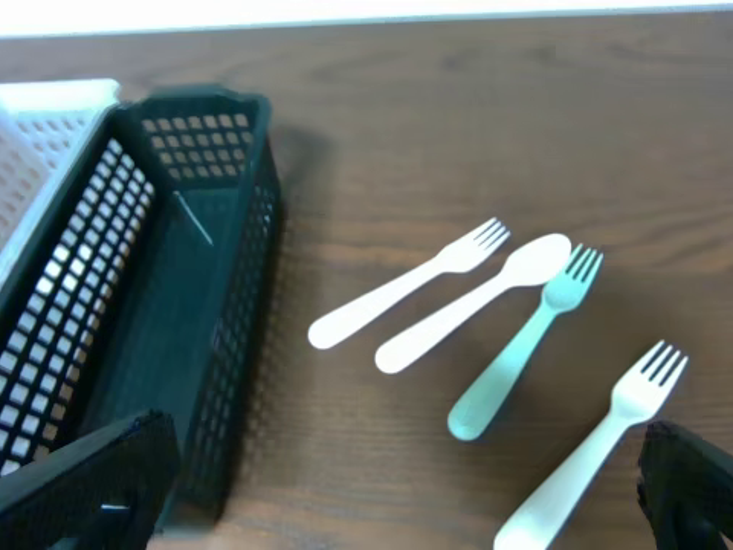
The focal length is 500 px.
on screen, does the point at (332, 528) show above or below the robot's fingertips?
below

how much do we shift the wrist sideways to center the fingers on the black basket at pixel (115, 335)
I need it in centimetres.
left 20.5

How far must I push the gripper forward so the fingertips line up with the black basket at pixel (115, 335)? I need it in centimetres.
22.3

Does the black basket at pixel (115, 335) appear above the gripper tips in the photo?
yes

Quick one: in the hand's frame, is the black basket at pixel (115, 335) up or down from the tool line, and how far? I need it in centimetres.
down 11.2

